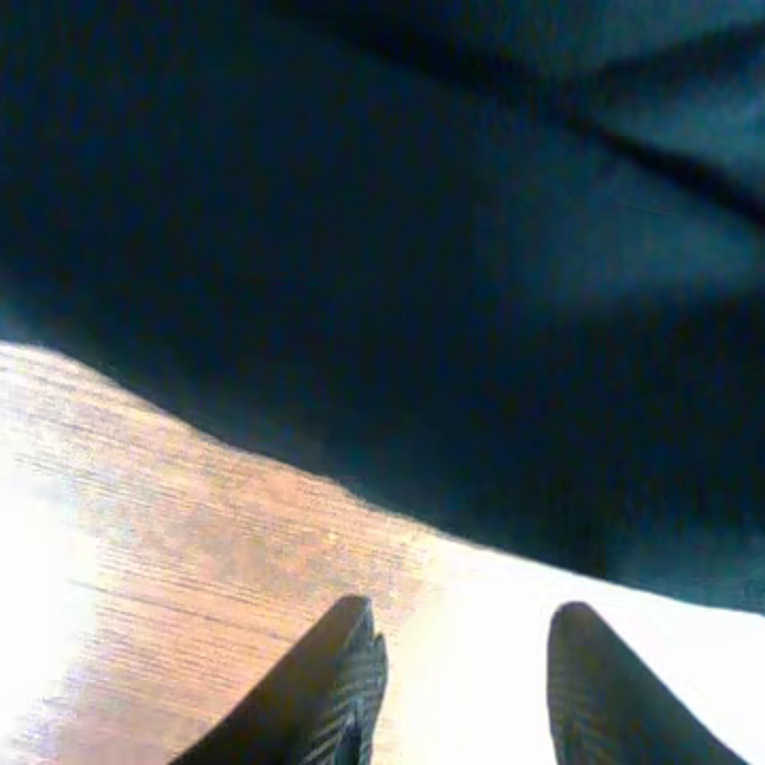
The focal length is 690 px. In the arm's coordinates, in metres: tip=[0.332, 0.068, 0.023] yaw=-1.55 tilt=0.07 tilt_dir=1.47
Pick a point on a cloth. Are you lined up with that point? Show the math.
Cloth: at (636, 275)
Spot straight below the gripper: (474, 509)
Error right in the image ≈ 0.025 m
Error up in the image ≈ 0.041 m
Image right, in the arm's axes = (cos(yaw), sin(yaw)) = (cos(-1.55), sin(-1.55)) = (0.021, -1.000)
Image up, in the arm's axes = (-sin(yaw), cos(yaw)) = (1.000, 0.021)
Move = error right * image right + error up * image up = 0.025 * (0.021, -1.000) + 0.041 * (1.000, 0.021) = (0.042, -0.024) m
Goal = tip + move = (0.332, 0.068) + (0.042, -0.024) = (0.374, 0.044) m
Distance to move = sqrt(0.042^2 + (-0.024)^2) = 0.048 m
Lined up (within 0.02 m)? 0.048 >= 0.02, so no
